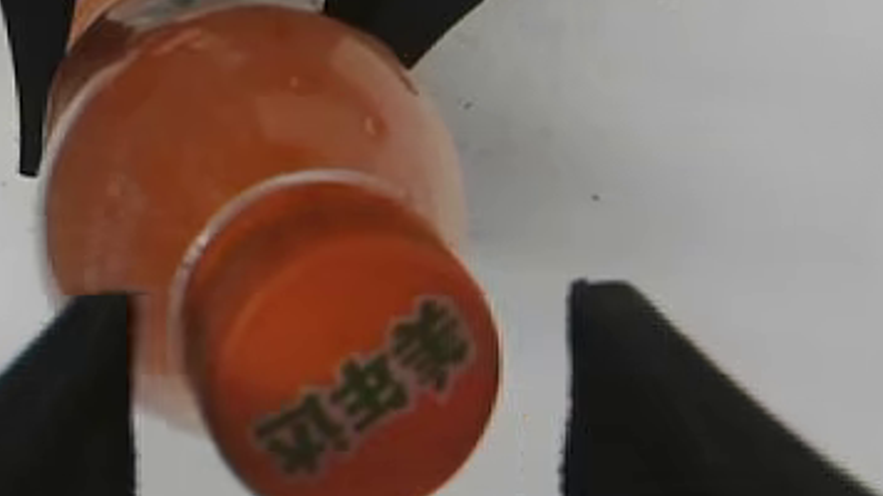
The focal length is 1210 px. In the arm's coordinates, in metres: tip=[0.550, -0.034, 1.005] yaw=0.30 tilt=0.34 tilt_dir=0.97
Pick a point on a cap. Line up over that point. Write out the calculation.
Cap: pixel (341, 375)
Where the gripper would land: (358, 385)
Gap right in the picture ≈ -0.004 m
Gap up in the picture ≈ 0.005 m
Picture right, in the arm's axes = (cos(yaw), sin(yaw)) = (cos(0.30), sin(0.30)) = (0.955, 0.296)
Picture up, in the arm's axes = (-sin(yaw), cos(yaw)) = (-0.296, 0.955)
Move = gap right · picture right + gap up · picture up = -0.004 · (0.955, 0.296) + 0.005 · (-0.296, 0.955) = (-0.005, 0.004) m
Goal = tip + move = (0.550, -0.034) + (-0.005, 0.004) = (0.545, -0.030) m
Length of the move = √((-0.005)² + 0.004²) = 0.006 m
Already lined up (within 0.02 m)? 0.006 < 0.02, so yes
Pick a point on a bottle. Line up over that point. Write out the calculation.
Bottle: pixel (244, 140)
Where the gripper would land: (358, 385)
Gap right in the picture ≈ -0.006 m
Gap up in the picture ≈ 0.021 m
Picture right, in the arm's axes = (cos(yaw), sin(yaw)) = (cos(0.30), sin(0.30)) = (0.955, 0.296)
Picture up, in the arm's axes = (-sin(yaw), cos(yaw)) = (-0.296, 0.955)
Move = gap right · picture right + gap up · picture up = -0.006 · (0.955, 0.296) + 0.021 · (-0.296, 0.955) = (-0.012, 0.018) m
Goal = tip + move = (0.550, -0.034) + (-0.012, 0.018) = (0.538, -0.016) m
Length of the move = √((-0.012)² + 0.018²) = 0.022 m
Already lined up (within 0.02 m)? 0.022 ≥ 0.02, so no
